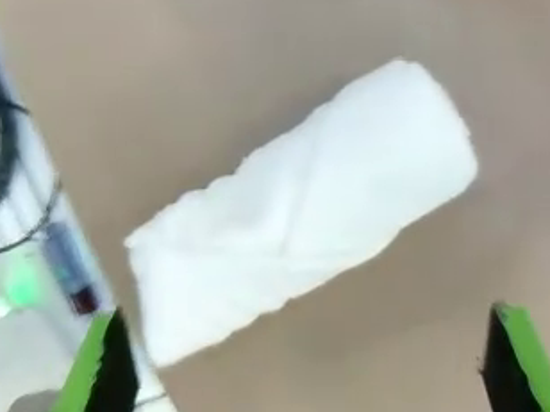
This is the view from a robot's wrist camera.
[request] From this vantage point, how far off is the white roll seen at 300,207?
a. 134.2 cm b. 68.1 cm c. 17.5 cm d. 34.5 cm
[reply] d. 34.5 cm
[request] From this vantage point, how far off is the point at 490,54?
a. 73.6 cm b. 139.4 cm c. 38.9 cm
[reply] c. 38.9 cm
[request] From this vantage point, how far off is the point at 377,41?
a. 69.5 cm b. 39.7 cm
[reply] b. 39.7 cm
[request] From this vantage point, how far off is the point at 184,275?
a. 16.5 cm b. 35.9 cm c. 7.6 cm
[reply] b. 35.9 cm
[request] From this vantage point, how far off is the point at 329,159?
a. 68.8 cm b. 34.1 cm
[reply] b. 34.1 cm
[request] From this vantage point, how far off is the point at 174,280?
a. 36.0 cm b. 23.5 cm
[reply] a. 36.0 cm
